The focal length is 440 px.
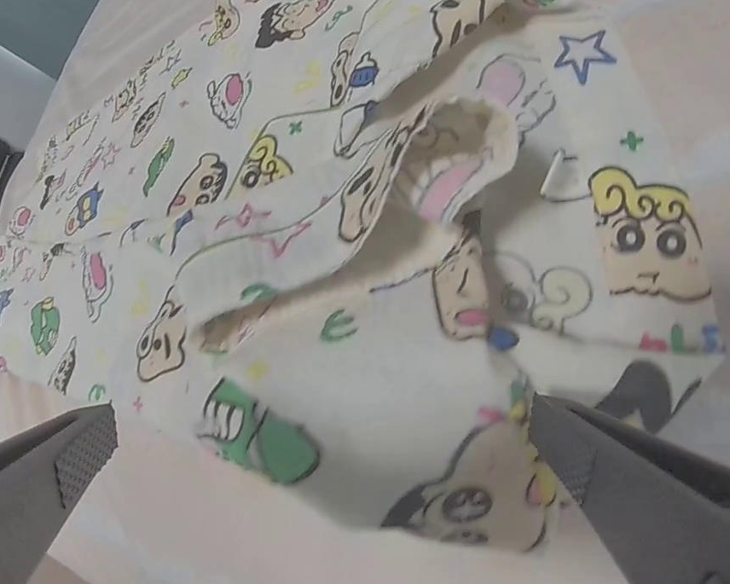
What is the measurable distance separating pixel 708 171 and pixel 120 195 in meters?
0.366

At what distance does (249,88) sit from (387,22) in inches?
4.30

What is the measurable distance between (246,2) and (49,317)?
28.9 centimetres

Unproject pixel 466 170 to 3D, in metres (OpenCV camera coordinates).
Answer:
(0.029, -0.033, 0.121)

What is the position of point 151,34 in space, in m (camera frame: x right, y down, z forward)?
(-0.243, -0.287, 0.409)

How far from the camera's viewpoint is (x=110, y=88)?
42.6 cm

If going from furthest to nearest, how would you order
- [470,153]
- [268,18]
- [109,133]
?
1. [109,133]
2. [268,18]
3. [470,153]

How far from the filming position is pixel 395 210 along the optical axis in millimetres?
132

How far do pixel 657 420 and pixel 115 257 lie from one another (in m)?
0.286

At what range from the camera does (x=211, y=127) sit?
27.1 cm

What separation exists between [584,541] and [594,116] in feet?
0.441

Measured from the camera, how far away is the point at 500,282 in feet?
0.489

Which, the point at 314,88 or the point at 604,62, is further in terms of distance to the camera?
the point at 314,88

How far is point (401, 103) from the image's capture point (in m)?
0.184

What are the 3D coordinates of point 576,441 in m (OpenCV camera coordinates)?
(0.042, 0.031, 0.085)

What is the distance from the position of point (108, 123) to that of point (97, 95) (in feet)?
0.367

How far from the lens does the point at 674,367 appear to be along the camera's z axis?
0.375 ft

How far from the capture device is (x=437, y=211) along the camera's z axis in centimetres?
12.5

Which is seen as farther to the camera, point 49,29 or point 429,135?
point 49,29

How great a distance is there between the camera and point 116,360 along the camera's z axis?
22.9 centimetres

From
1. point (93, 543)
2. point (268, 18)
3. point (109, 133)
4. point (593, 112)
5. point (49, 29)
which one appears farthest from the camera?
point (49, 29)

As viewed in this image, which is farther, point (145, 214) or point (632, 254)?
point (145, 214)

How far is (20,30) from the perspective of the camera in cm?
147.5
